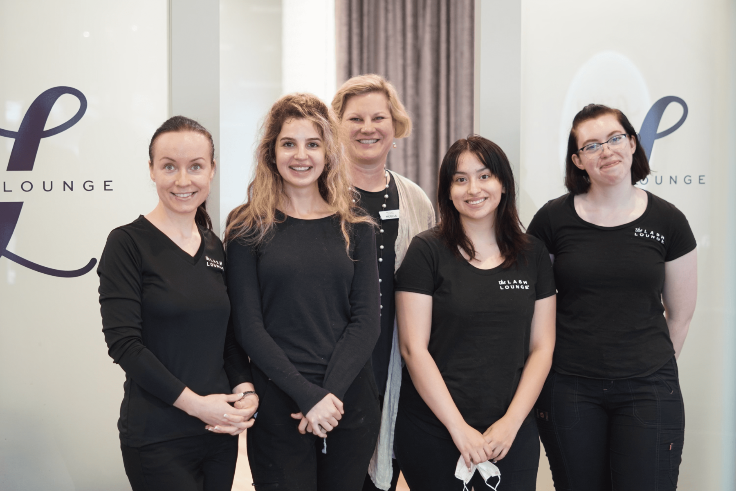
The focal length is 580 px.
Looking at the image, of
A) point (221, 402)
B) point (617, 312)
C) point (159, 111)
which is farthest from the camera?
point (159, 111)

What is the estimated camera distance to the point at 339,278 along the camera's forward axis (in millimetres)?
1656

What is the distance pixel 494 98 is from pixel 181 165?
1429 millimetres

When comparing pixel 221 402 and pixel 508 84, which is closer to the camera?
pixel 221 402

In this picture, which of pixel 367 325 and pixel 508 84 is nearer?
pixel 367 325

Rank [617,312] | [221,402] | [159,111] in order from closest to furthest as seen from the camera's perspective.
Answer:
[221,402] < [617,312] < [159,111]

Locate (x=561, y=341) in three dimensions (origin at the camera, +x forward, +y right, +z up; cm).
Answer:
(192, 64, -32)

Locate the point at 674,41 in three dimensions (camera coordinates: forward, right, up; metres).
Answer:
(2.55, 1.34, 0.89)

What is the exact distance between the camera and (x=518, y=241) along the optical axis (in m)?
1.85

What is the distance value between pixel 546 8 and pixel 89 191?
2.04 meters

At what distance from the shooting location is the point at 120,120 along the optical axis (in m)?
2.29

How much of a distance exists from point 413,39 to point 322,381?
124 inches

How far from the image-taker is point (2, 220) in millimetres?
2264

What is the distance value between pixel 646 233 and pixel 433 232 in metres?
0.69

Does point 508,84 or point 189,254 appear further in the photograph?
point 508,84

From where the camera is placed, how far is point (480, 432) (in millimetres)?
1714

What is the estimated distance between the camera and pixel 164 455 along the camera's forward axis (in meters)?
1.49

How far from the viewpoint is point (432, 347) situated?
1783 millimetres

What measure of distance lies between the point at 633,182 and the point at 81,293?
2.14m

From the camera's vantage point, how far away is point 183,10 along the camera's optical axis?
2275mm

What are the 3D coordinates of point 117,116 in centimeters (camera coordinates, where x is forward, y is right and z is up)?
(229, -99, 51)

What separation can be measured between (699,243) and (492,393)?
5.02 ft

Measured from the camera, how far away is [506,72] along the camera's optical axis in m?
2.46
